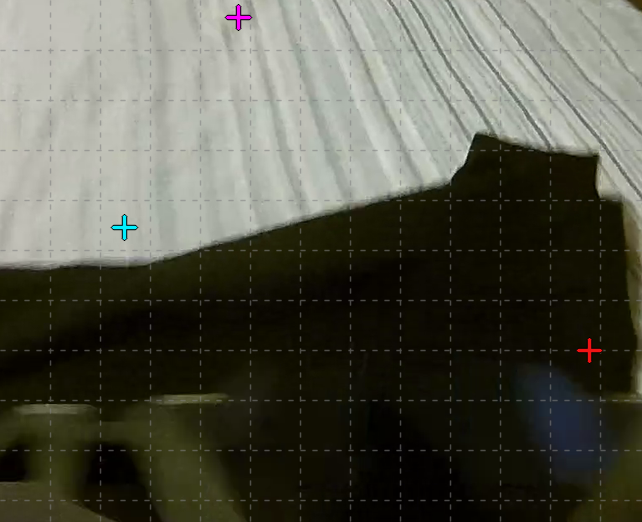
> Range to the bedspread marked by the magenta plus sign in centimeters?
Depth: 37.6 cm.
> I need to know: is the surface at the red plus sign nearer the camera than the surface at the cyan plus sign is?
yes
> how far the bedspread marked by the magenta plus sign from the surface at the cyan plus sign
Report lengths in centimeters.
I'd say 16.3 cm.
